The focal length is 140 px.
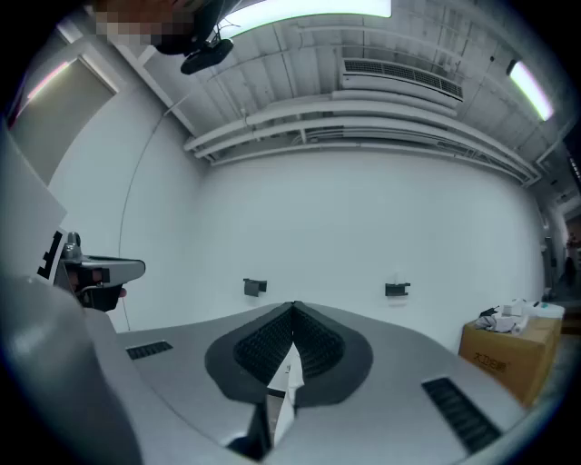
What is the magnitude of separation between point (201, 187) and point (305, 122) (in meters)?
1.62

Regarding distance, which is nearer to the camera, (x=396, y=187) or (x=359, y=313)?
(x=359, y=313)

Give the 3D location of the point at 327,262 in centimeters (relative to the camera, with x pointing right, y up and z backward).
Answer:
(27.3, -21.1, -105.9)

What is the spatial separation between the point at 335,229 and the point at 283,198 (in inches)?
23.11

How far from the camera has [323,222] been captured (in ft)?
3.82

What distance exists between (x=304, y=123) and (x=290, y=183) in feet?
2.06

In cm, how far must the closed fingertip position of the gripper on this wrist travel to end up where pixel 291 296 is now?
103.1

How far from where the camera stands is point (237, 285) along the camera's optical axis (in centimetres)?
117.2

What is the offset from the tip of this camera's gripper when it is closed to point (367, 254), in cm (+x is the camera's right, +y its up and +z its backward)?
(59.5, -9.9, -89.5)

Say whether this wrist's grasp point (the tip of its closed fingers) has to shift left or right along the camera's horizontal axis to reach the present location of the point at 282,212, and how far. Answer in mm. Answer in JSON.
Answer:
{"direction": "left", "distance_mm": 88}

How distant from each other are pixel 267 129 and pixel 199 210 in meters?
1.29

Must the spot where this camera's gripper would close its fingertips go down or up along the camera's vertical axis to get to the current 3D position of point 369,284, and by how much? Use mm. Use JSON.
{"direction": "down", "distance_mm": 322}

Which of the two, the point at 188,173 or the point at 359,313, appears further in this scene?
the point at 188,173

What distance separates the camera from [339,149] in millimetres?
1370

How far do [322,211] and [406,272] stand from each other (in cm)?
86.4

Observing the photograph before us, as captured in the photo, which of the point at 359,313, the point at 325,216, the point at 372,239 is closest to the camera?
the point at 359,313

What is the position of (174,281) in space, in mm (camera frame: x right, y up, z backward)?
(-1386, -546, -1269)

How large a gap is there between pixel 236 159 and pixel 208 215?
32.42 inches

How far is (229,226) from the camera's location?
4.543ft

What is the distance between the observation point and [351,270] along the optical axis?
996 mm

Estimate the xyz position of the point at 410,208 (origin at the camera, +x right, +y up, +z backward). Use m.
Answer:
(1.068, 0.246, -1.005)

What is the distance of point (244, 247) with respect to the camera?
4.152ft

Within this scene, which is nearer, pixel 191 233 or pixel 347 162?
pixel 347 162

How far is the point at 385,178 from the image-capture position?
1.15m

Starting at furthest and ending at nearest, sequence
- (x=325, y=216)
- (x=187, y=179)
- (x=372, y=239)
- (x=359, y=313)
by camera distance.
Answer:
1. (x=187, y=179)
2. (x=325, y=216)
3. (x=372, y=239)
4. (x=359, y=313)

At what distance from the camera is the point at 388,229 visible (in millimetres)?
1014

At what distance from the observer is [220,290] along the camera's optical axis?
1.20m
